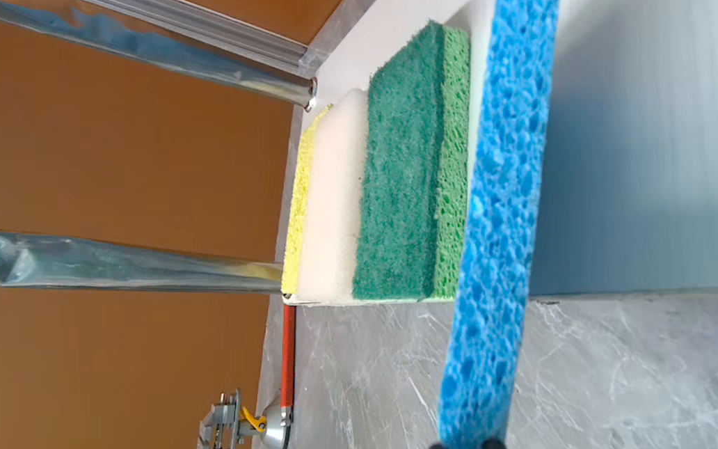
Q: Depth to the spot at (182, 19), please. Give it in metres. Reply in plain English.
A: 0.808m, roughly.
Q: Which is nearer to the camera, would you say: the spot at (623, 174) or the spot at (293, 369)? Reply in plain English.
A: That would be the spot at (623, 174).
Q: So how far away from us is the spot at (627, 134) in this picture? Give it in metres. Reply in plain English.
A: I'd estimate 0.124m.
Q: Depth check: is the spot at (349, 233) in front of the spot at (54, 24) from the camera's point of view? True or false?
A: true
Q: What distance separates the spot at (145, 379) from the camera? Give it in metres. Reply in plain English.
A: The spot at (145, 379) sits about 0.751m away.
